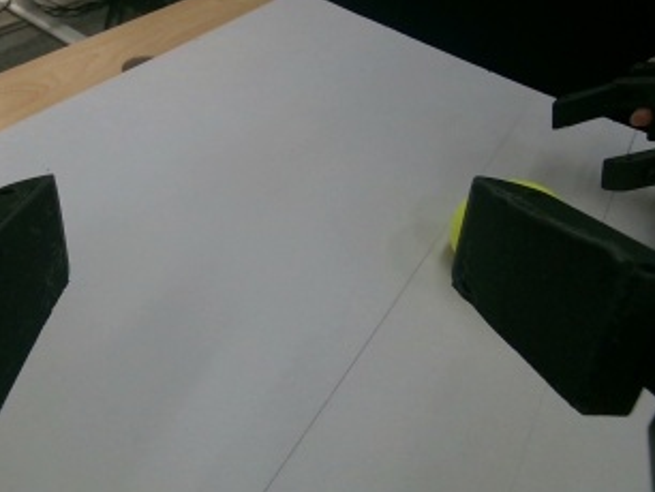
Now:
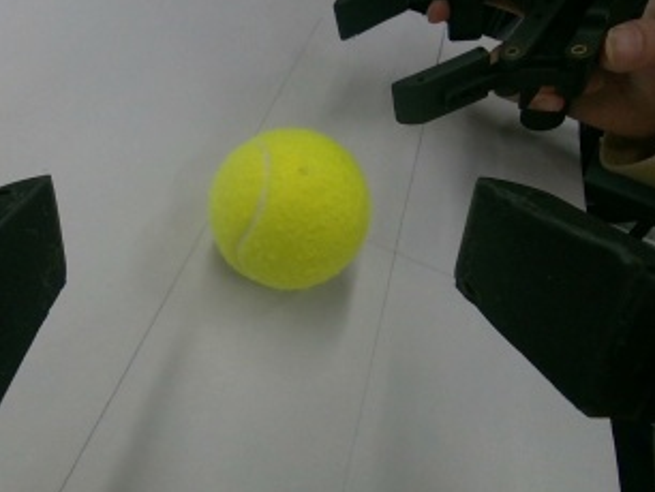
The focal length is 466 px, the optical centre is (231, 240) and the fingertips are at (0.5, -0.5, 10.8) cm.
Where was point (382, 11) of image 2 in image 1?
[590, 112]
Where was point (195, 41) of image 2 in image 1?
[423, 122]
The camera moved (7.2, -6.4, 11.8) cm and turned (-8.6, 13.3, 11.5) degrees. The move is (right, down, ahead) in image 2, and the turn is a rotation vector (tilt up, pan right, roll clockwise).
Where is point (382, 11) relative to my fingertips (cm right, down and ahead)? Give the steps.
In image 1: (590, 112)
Lens distortion: too large to triangulate
Depth ~ 26.8 cm
Right of the camera ~ 8.8 cm
Down from the camera ~ -13.3 cm
Offset = (right, down, depth) - fingertips = (8.8, -13.3, 26.8) - (0.5, -0.5, 10.8) = (8.3, -12.8, 16.0) cm
Is that point where the fingertips would close? no
